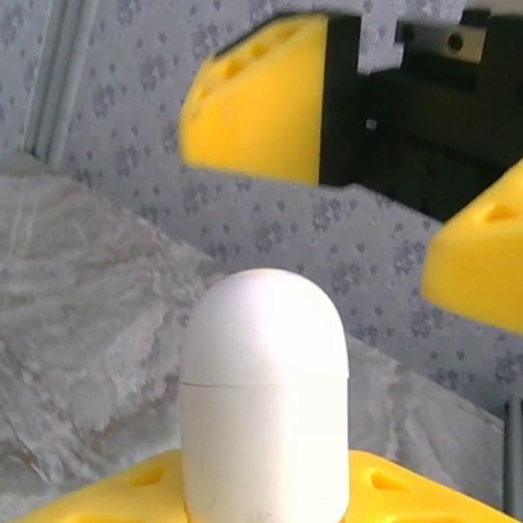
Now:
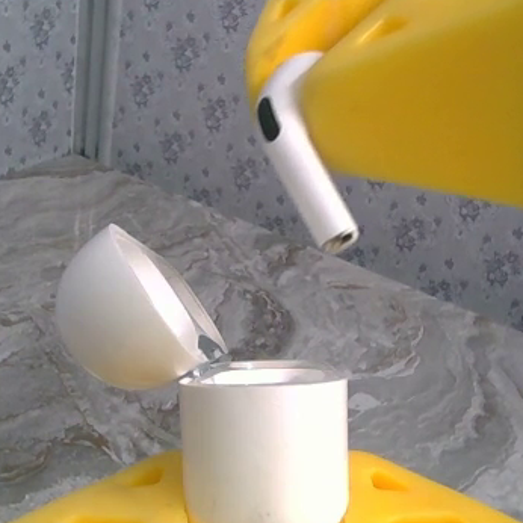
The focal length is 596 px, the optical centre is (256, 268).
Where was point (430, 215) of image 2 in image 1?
[366, 262]
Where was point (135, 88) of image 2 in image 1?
[96, 97]
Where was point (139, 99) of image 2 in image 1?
[99, 108]
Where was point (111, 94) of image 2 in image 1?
[70, 99]
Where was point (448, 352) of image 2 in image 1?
[369, 398]
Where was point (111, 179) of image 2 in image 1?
[60, 184]
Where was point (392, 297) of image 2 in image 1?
hidden
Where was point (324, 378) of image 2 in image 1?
moved
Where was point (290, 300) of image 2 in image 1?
hidden
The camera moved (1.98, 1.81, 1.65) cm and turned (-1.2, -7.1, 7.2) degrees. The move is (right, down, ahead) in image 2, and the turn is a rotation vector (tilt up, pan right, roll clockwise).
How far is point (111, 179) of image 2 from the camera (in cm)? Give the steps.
Match in image 1: (60, 184)
Lens distortion: small
With the camera's turn undone = (60, 184) rotated by (1.2, 7.1, -7.2) degrees = (129, 194)
Disparity in x = 129 - 111 = 18 px
Pixels from centre = 129 - 256 = -127 px
Depth = (focal length * move right - pixels from centre * move ahead) / disparity = (596 * 1.98 - (-127) * 1.65) / 18 = (1180.08 - (-209.55)) / 18 = 1389.63 / 18 = 77.2 cm
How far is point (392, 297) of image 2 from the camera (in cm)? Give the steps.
Match in image 1: hidden, so can't triangulate
Estimated depth ~ 65.7 cm
